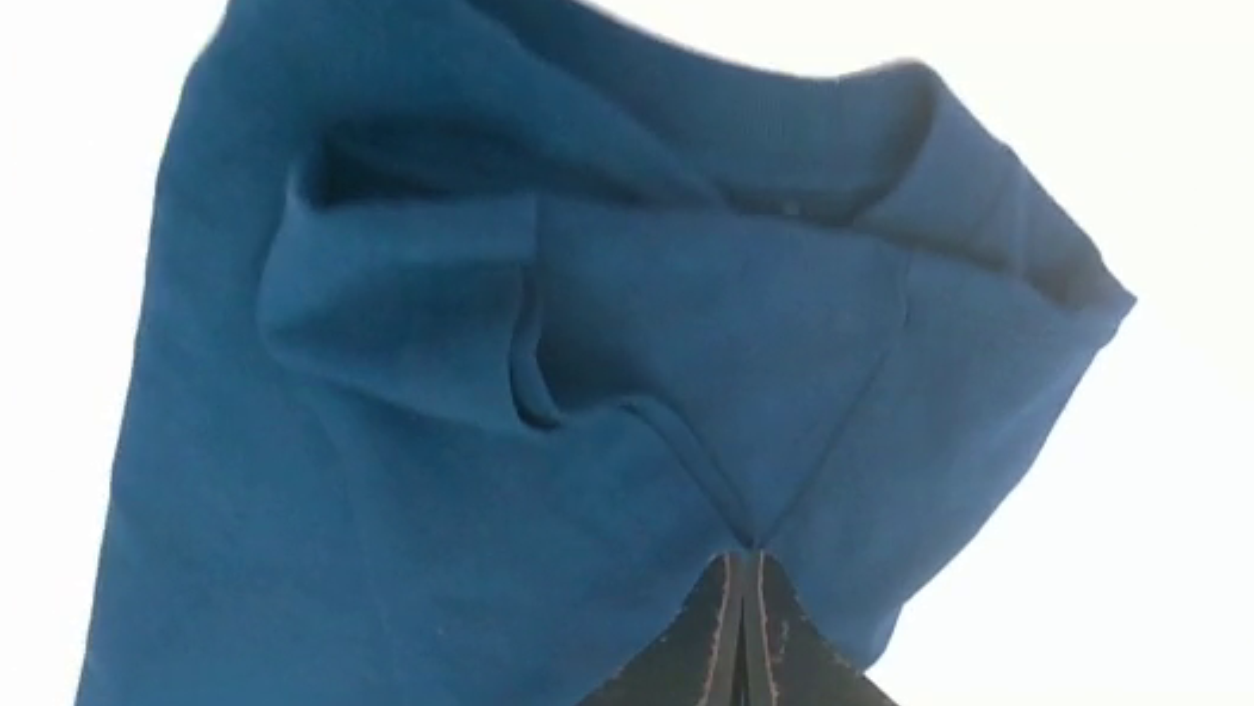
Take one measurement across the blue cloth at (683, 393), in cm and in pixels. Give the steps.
Actual size ≈ 21.4 cm
Opposite edges: (143, 306), (1035, 450)
Apparent size = √((1035 - 143)² + (450 - 306)²) = 904 px
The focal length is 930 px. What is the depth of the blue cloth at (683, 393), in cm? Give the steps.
Distance from the camera = focal length · actual size / apparent size = 930 · 21.4 / 904 = 22.0 cm
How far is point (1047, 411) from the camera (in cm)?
23.2
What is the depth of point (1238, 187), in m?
0.225
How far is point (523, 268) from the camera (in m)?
0.198
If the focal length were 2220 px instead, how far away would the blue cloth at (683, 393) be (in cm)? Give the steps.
Distance from the camera = focal length · actual size / apparent size = 2220 · 21.4 / 904 = 52.6 cm
